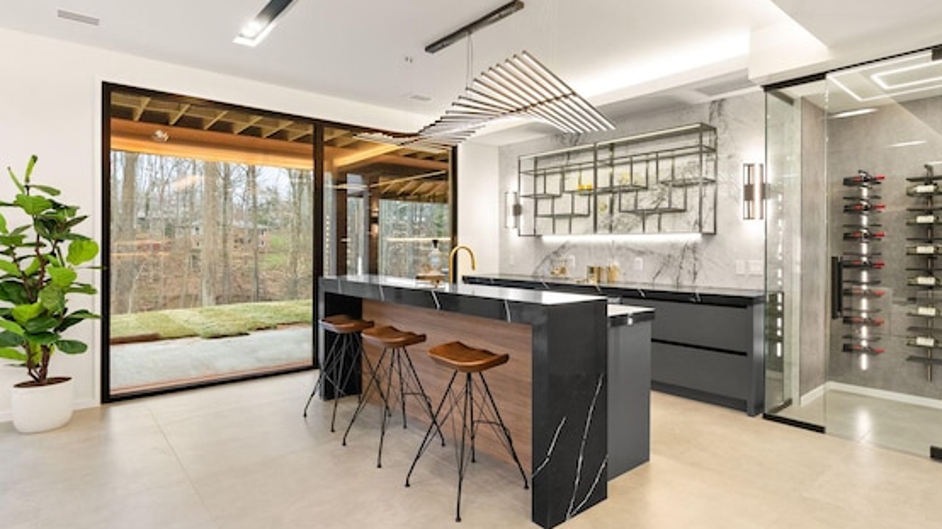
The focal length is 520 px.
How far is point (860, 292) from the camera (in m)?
3.93
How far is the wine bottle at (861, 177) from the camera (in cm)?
389.3
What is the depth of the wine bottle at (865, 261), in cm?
394.1
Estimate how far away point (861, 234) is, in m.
3.92
